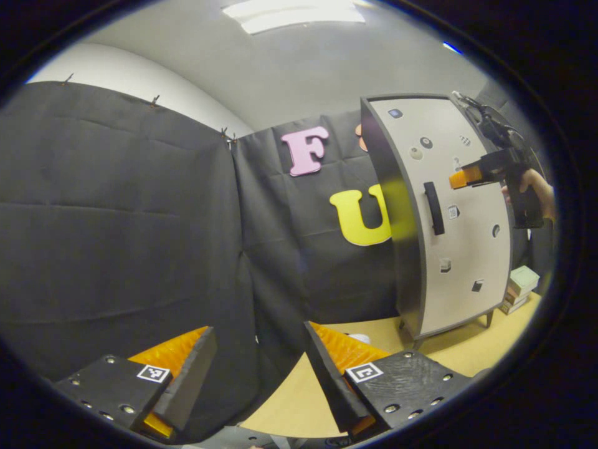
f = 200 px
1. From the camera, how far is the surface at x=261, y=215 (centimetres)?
Its depth is about 109.3 centimetres.
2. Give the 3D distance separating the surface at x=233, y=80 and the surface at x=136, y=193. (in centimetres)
Approximately 210.5 centimetres.
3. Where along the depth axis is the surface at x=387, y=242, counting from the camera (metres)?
0.931 metres or so.
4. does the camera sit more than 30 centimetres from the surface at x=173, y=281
yes
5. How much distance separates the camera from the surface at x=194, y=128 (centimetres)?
Around 93.3 centimetres.
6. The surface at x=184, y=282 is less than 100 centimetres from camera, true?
yes
